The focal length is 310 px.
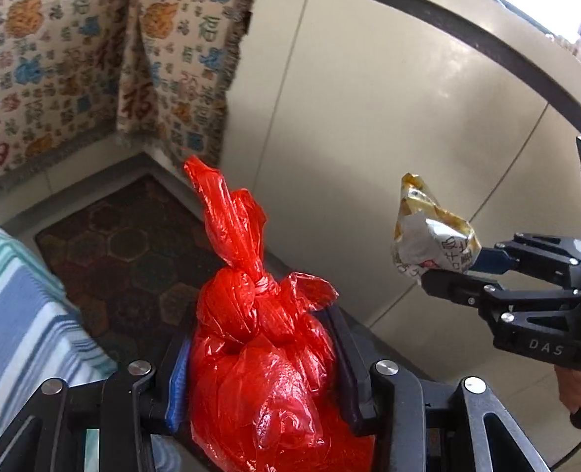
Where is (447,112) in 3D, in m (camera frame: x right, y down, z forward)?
(0.221, -0.169, 0.360)

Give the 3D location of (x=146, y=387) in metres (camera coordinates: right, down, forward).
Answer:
(-0.038, 0.042, 0.069)

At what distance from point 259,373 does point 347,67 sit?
0.466 metres

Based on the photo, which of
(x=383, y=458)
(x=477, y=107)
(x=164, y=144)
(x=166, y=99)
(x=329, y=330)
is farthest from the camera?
(x=164, y=144)

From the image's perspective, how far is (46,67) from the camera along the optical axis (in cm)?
41.2

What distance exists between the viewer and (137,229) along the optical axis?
0.797 meters

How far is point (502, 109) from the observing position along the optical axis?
0.299 m

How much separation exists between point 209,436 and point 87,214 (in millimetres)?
926

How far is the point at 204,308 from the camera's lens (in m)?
0.104

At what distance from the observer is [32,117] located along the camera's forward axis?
45.5 centimetres

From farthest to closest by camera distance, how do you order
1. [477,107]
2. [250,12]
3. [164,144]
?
[164,144], [250,12], [477,107]

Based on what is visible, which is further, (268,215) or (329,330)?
(268,215)

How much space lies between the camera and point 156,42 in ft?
1.654

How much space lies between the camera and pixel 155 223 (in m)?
0.829

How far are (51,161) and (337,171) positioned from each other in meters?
0.676

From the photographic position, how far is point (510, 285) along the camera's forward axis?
358mm

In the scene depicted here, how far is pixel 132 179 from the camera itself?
3.025ft

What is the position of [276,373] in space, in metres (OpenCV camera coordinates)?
(-0.003, 0.040, 0.083)

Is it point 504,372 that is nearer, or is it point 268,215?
point 504,372

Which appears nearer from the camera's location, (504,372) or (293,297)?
(293,297)

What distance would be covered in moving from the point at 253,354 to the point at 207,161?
65.4 cm

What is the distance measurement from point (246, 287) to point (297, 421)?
51 mm

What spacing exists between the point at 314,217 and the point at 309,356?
21.09 inches
